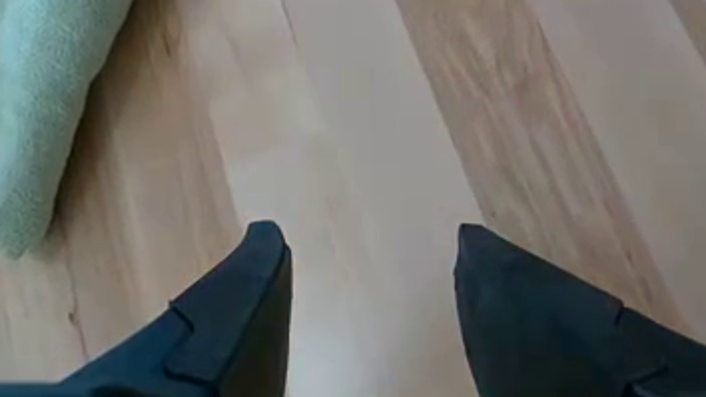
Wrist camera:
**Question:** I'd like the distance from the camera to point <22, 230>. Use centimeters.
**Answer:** about 25.0 centimetres

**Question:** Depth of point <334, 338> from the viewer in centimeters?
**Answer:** about 23.9 centimetres

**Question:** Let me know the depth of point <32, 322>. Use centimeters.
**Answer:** about 26.4 centimetres

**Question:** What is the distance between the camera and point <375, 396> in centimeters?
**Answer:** about 23.3 centimetres

